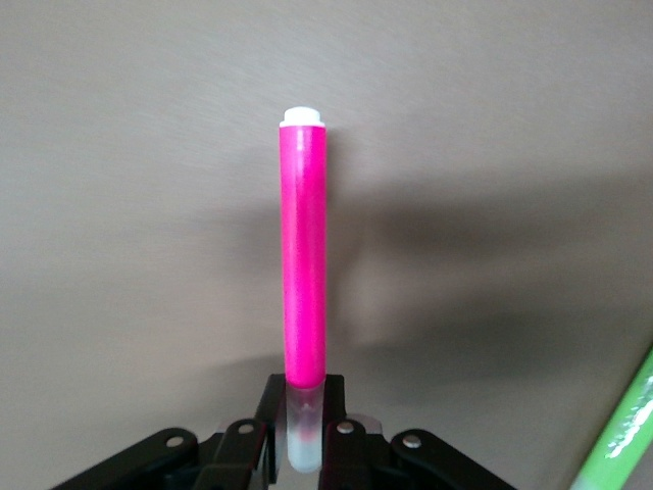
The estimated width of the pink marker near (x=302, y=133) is 1.5 cm.
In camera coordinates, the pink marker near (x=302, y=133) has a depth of 12.6 cm.
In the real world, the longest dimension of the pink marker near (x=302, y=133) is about 9.6 cm.
